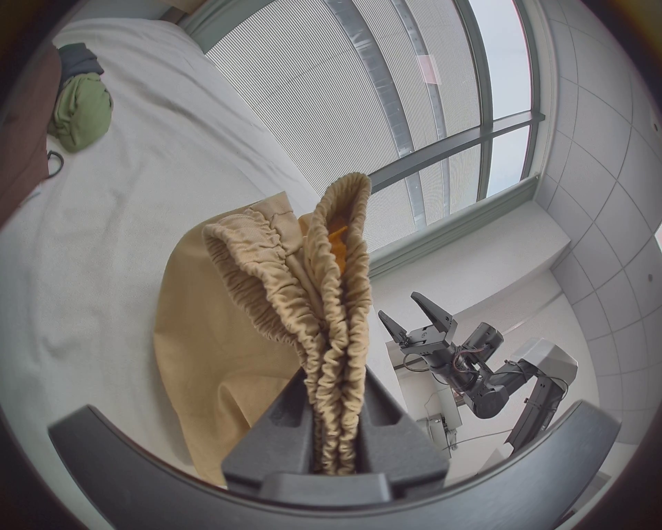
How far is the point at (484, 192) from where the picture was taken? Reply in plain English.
The camera sees the point at (484, 192) at a depth of 1.60 m.

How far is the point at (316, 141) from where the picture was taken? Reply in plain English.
The camera sees the point at (316, 141) at a depth of 1.04 m.

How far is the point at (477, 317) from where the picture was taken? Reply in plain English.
The camera sees the point at (477, 317) at a depth of 1.96 m.

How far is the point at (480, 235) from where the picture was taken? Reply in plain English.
The camera sees the point at (480, 235) at a depth of 1.77 m.

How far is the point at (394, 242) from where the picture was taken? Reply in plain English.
The camera sees the point at (394, 242) at a depth of 1.86 m.

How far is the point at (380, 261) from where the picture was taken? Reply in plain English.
The camera sees the point at (380, 261) at a depth of 1.91 m.

